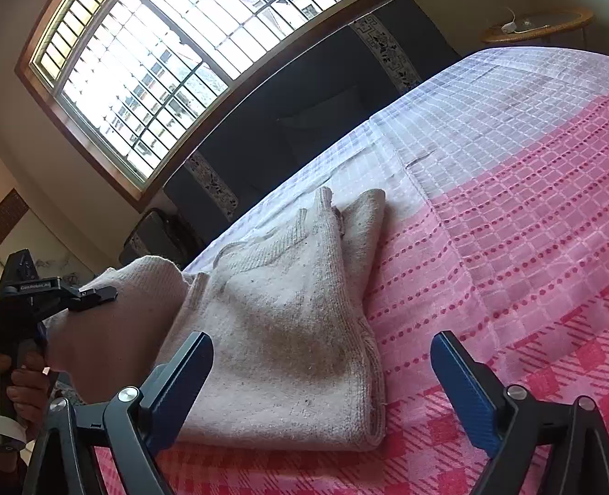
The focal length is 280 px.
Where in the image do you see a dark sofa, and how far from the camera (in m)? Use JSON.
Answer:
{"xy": [323, 98], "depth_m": 1.081}

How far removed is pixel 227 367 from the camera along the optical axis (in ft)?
0.69

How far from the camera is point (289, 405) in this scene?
0.484 feet

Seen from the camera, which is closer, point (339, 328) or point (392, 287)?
point (339, 328)

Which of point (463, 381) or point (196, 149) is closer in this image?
point (463, 381)

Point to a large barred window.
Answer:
(194, 42)

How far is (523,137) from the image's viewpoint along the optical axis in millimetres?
173

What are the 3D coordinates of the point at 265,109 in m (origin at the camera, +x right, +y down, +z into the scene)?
(-0.180, -0.608, 1.152)

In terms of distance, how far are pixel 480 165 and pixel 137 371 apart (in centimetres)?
39.9

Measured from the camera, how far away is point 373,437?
0.11m

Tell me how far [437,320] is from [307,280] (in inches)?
3.65

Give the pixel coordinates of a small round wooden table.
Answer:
(540, 26)

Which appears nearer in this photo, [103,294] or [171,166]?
[103,294]

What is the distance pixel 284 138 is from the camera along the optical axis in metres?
1.19

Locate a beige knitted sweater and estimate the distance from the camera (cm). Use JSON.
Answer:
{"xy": [286, 324], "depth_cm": 18.5}

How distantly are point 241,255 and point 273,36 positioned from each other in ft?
5.13

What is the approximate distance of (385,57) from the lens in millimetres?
952

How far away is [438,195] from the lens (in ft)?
0.67

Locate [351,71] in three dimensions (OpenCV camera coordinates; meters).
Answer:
(0.183, -0.730, 1.008)

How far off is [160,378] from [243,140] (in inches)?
51.21

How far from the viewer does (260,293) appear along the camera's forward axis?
0.743 feet
